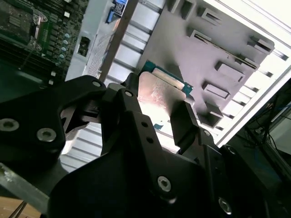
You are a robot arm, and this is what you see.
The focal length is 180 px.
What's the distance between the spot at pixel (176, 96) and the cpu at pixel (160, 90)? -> 1.5 cm
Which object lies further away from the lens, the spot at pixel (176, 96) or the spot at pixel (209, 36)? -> The spot at pixel (209, 36)
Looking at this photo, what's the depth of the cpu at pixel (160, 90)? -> 15.4 cm
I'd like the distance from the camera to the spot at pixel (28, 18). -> 30.8 cm
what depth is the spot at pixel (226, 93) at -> 37.6 cm
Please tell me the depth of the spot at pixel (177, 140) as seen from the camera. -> 14.1 cm
